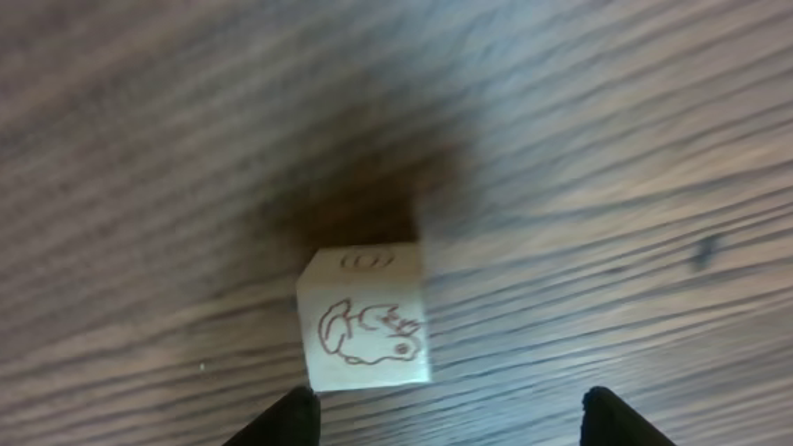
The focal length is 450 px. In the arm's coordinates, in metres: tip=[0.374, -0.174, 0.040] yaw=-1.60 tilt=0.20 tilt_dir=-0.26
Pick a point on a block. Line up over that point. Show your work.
Block: pixel (361, 308)
Going straight down, the gripper lands at: (437, 369)
Gap right in the picture: about -0.018 m
Gap up in the picture: about 0.016 m
Picture right, in the arm's axes = (cos(yaw), sin(yaw)) = (cos(-1.60), sin(-1.60)) = (-0.029, -1.000)
Picture up, in the arm's axes = (-sin(yaw), cos(yaw)) = (1.000, -0.029)
Move = gap right * picture right + gap up * picture up = -0.018 * (-0.029, -1.000) + 0.016 * (1.000, -0.029) = (0.017, 0.018) m
New position = tip + move = (0.374, -0.174) + (0.017, 0.018) = (0.391, -0.156) m
Length of the move = sqrt(0.017^2 + 0.018^2) = 0.025 m
Lined up already (within 0.02 m)? 0.025 >= 0.02, so no
